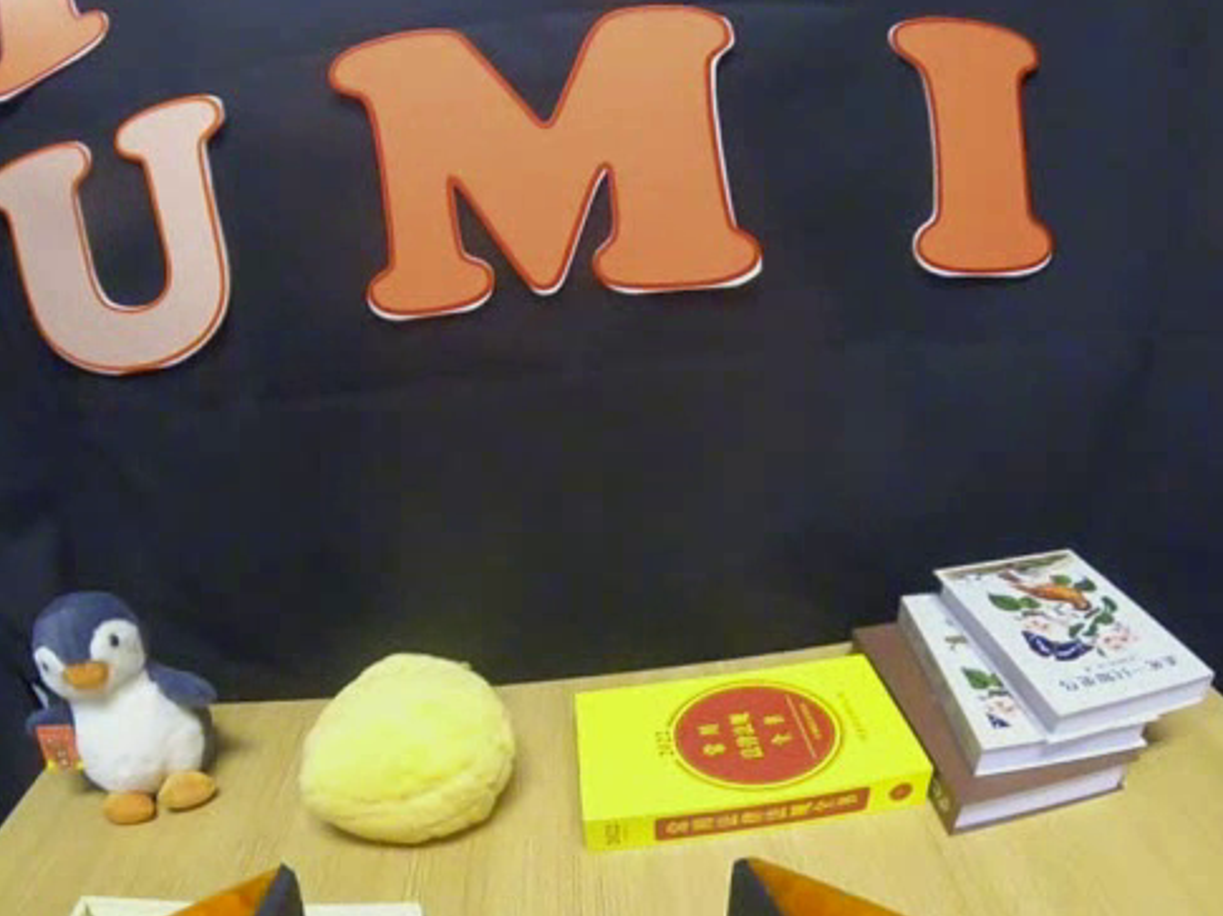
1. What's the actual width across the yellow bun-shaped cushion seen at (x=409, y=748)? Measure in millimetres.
153
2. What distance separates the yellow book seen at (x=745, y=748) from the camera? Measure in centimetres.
58.9
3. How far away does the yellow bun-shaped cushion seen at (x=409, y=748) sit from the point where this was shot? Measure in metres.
0.563
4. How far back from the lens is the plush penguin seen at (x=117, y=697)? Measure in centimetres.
63.0
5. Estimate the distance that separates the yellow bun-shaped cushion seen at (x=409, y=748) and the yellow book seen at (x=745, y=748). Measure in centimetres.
24.9
